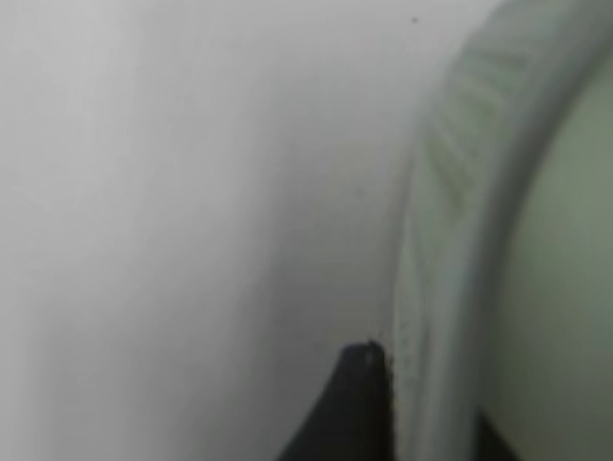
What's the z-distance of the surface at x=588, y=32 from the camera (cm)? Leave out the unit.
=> 17.3
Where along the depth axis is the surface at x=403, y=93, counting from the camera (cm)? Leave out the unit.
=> 17.8
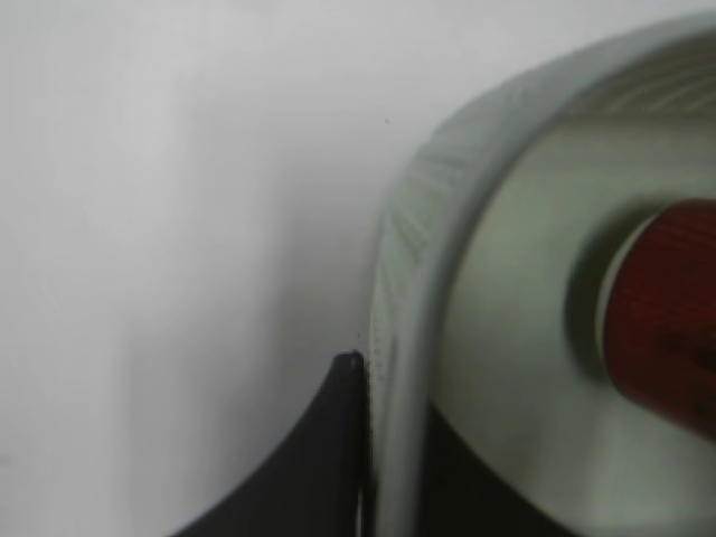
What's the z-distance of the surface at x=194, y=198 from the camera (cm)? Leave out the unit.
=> 16.8
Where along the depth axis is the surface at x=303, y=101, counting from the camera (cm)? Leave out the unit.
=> 16.8
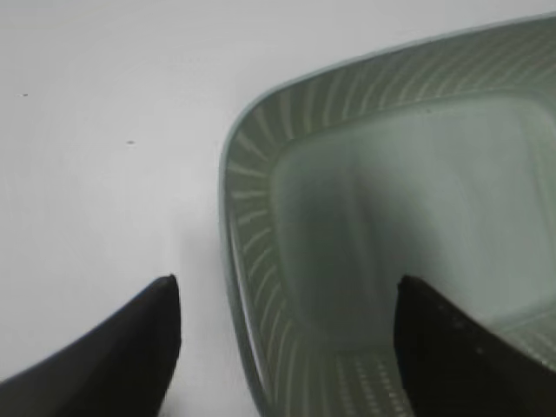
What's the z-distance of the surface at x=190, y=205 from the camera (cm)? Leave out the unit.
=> 23.4
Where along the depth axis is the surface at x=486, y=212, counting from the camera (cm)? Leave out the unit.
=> 24.5
